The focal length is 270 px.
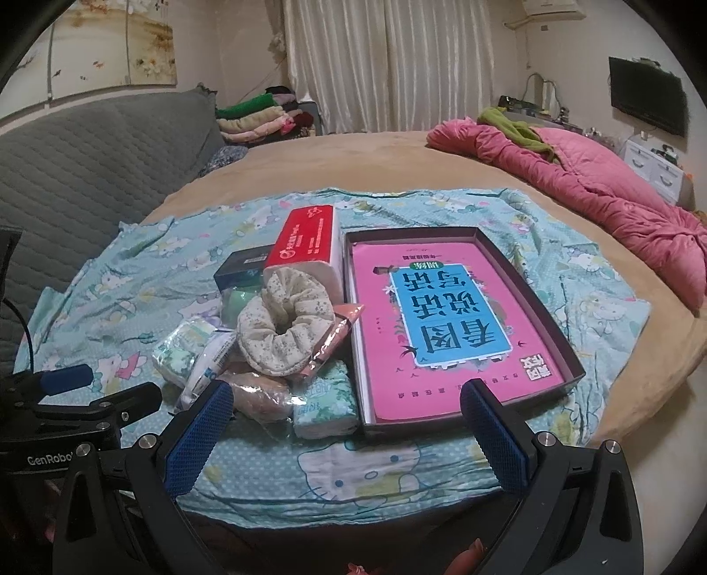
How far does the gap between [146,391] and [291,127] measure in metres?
2.05

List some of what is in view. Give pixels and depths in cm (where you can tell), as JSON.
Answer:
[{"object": "pink quilt", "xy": [587, 186]}, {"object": "dark tray", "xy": [536, 305], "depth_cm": 27.2}, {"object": "pink book", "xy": [446, 319], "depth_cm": 29.9}]

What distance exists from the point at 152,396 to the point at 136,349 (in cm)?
24.6

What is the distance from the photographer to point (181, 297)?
38.5cm

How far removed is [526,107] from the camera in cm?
201.6

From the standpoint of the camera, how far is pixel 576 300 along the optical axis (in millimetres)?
290

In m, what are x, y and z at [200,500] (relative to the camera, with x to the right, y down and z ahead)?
(-0.139, 0.185, 0.178)

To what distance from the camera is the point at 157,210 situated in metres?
0.76

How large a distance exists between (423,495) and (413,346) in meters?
0.15

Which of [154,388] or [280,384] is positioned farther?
[280,384]

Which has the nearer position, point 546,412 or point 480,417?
point 480,417

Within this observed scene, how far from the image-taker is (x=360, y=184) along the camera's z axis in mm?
696

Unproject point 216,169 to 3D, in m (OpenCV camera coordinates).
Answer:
(-0.667, -0.673, 1.148)

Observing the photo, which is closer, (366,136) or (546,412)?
(546,412)

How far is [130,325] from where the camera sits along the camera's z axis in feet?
1.06

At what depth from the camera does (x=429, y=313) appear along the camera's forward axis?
308 mm

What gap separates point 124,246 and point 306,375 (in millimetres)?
705

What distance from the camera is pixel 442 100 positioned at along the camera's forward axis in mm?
2230
